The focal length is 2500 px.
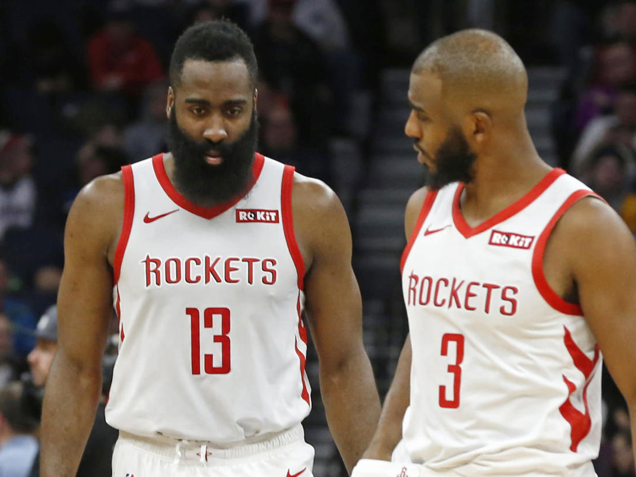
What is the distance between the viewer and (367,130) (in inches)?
865

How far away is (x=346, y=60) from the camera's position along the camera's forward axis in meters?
21.4

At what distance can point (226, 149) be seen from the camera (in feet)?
25.4

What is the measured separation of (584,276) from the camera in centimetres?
622

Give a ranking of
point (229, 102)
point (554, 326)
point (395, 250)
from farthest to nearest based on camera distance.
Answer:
point (395, 250) > point (229, 102) > point (554, 326)

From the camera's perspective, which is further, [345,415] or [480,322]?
[345,415]

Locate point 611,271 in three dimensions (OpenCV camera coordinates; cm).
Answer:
(72, 8, 616)

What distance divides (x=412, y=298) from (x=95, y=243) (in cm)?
168

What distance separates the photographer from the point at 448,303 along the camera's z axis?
645cm

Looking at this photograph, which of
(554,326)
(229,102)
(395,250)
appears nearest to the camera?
(554,326)

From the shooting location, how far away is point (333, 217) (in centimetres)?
818

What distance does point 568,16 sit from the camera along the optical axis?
21.9m

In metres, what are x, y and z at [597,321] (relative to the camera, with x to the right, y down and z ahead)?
(0.70, 0.21, 6.22)

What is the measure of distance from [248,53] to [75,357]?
1.16 m

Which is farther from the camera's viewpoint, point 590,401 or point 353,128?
point 353,128

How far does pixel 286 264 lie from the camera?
7927 millimetres

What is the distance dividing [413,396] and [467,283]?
445 mm

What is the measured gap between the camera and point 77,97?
2164cm

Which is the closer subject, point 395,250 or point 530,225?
point 530,225

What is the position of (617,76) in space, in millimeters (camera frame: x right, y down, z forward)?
(2389, -1294, 19984)

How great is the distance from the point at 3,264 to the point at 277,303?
11007 millimetres

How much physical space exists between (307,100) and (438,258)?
44.7 ft

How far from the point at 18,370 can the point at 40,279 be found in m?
1.99
